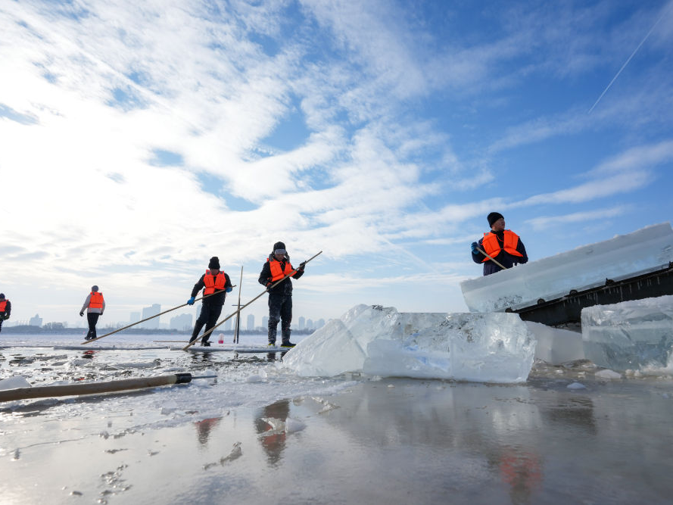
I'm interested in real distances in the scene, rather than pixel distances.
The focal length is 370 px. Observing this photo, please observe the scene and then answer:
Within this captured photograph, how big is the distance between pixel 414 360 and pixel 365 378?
0.53 meters

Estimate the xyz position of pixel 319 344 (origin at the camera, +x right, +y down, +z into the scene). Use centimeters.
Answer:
(-18, 100, 400)

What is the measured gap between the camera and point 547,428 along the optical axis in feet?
5.08

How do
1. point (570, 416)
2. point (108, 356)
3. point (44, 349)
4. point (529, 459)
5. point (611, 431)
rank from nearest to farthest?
1. point (529, 459)
2. point (611, 431)
3. point (570, 416)
4. point (108, 356)
5. point (44, 349)

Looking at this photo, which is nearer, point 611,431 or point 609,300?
point 611,431

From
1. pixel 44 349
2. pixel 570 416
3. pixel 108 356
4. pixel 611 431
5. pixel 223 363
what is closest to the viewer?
pixel 611 431

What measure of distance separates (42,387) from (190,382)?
0.98 metres

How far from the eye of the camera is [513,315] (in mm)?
3429

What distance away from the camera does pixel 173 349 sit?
845 cm

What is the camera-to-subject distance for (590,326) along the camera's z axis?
4.10 meters

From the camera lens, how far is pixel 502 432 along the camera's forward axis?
150 cm

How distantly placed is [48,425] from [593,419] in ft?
8.31

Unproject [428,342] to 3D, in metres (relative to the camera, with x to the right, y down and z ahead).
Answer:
(0.92, 0.90, 3.66)

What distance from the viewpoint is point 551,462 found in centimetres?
114

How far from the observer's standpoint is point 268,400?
7.81 feet

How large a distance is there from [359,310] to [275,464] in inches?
124

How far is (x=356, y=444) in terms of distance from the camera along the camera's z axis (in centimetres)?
141

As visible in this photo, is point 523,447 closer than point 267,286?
Yes

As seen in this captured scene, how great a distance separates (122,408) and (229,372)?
181 centimetres

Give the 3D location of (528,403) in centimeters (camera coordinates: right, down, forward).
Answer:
(115, 90, 217)

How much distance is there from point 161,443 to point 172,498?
563 millimetres

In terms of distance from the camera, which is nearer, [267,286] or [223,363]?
[223,363]

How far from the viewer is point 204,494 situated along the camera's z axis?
0.97 m
